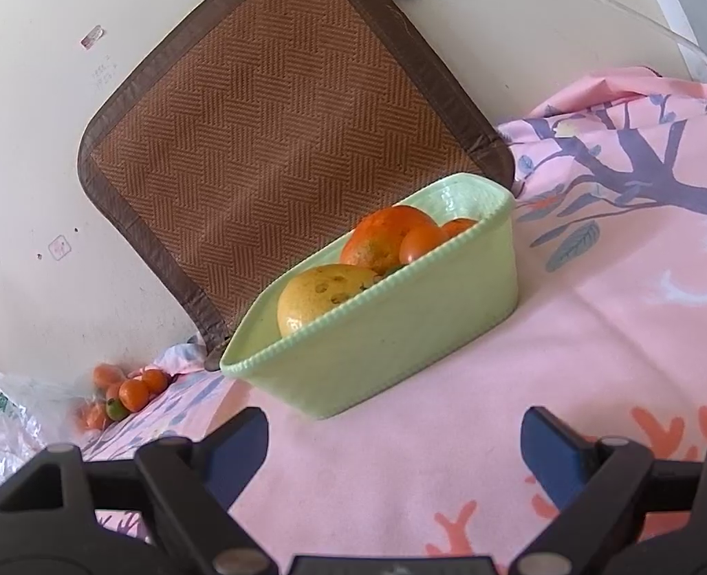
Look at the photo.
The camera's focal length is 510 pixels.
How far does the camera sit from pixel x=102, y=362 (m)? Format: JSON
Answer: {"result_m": 0.642}
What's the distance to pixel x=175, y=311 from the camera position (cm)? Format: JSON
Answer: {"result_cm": 60.7}
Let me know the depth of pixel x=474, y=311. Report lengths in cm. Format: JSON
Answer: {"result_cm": 24.2}
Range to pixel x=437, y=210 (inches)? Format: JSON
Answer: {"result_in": 14.6}
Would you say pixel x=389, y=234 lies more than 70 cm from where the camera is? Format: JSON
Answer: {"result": false}
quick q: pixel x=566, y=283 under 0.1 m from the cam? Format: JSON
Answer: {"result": false}
